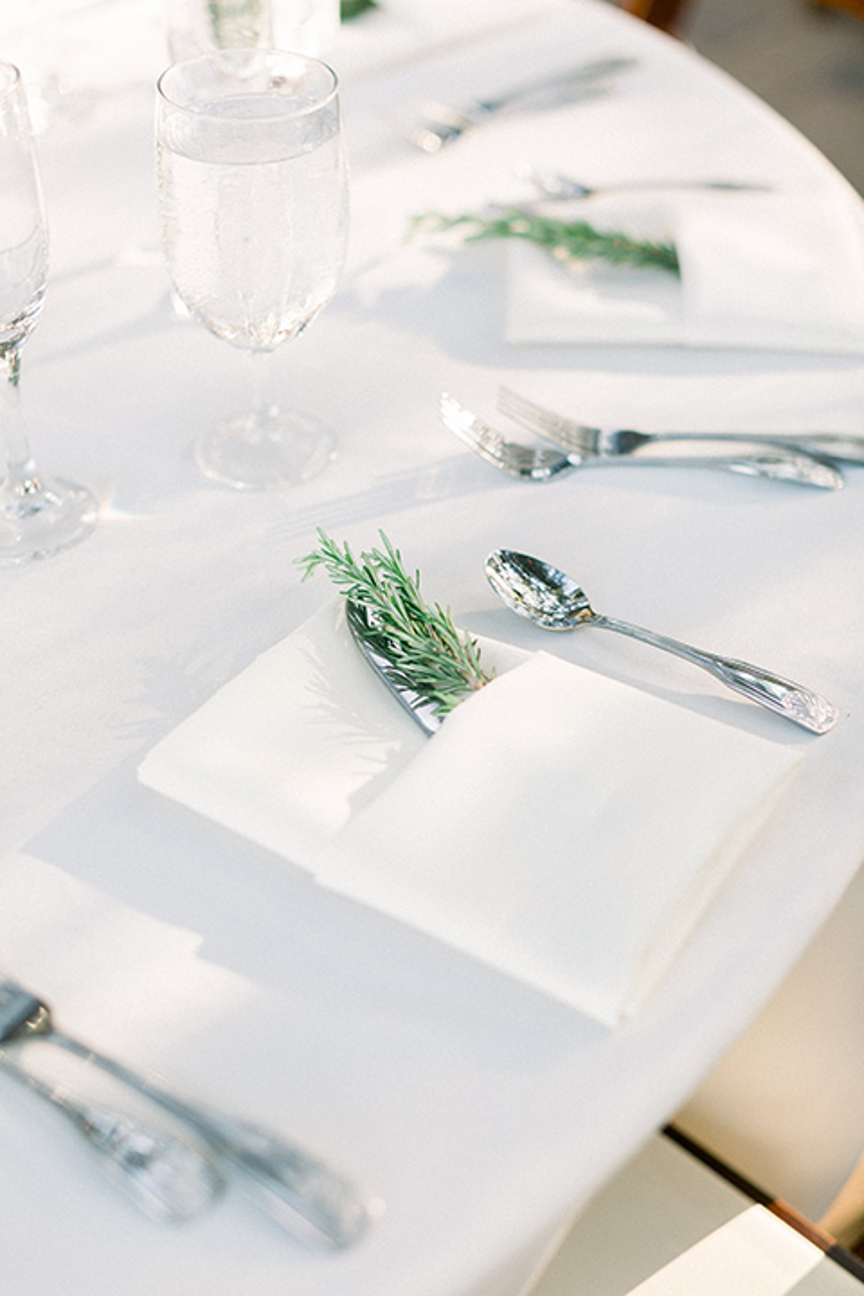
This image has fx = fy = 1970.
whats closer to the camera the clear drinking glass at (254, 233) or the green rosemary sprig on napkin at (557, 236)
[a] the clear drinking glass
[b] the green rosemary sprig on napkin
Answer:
a
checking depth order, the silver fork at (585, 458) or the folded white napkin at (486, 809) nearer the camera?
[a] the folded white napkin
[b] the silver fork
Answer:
a
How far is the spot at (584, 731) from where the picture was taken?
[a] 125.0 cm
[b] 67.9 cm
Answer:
b
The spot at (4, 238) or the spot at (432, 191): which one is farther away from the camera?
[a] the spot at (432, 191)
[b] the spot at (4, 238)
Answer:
a
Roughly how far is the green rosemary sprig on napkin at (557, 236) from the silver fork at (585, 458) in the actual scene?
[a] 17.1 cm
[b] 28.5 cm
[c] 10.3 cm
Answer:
a
